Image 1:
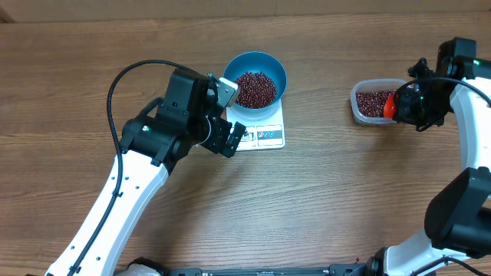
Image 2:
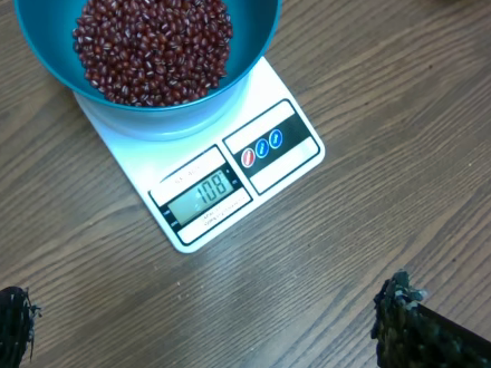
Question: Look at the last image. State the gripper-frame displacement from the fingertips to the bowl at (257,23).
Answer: 35 mm to the right, 59 mm up and 206 mm forward to get there.

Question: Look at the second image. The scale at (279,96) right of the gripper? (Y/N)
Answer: Y.

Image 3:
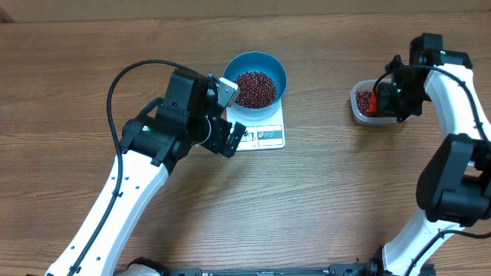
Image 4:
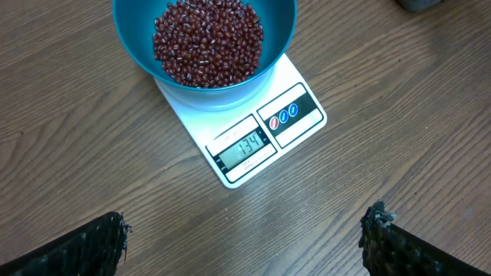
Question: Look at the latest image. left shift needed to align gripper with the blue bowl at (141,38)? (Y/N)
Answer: Y.

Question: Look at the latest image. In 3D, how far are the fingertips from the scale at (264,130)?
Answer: I'd put it at 207 mm.

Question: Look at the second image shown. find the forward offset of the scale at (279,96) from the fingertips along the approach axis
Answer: 235 mm along the approach axis.

